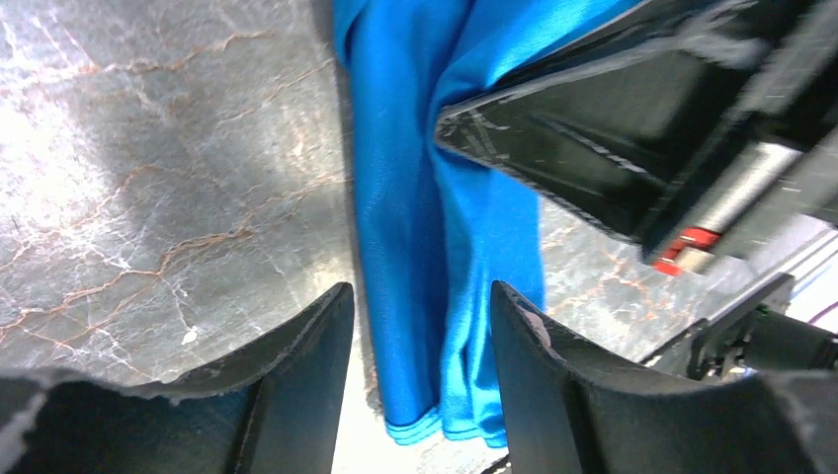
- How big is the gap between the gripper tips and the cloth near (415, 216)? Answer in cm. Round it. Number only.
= 3
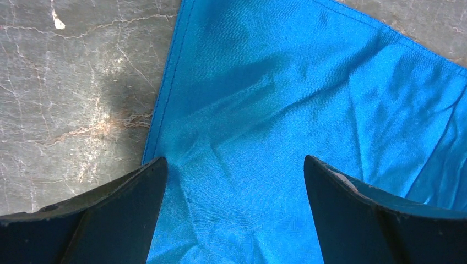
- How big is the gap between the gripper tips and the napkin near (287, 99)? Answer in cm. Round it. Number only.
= 6
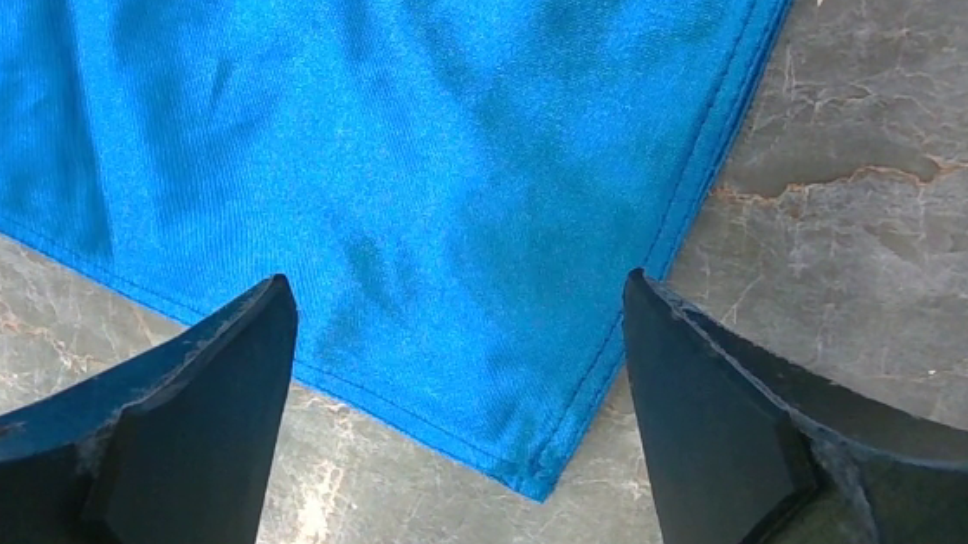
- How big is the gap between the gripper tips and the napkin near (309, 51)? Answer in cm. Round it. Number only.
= 8
